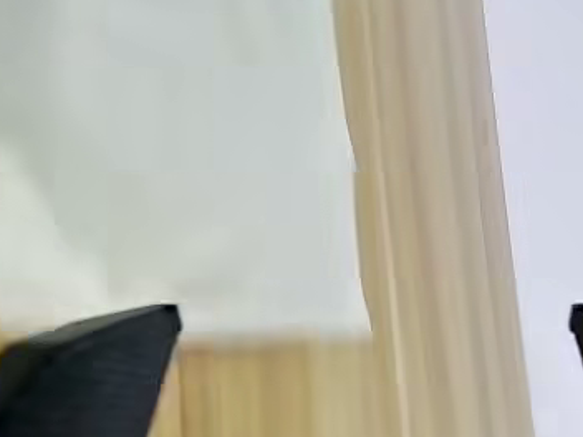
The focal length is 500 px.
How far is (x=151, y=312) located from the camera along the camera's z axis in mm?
87

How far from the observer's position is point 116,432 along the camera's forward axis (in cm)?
7.5

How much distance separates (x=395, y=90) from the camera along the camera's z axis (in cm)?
43.3

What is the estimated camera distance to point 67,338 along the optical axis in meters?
0.07

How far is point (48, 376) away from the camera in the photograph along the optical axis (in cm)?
6.2
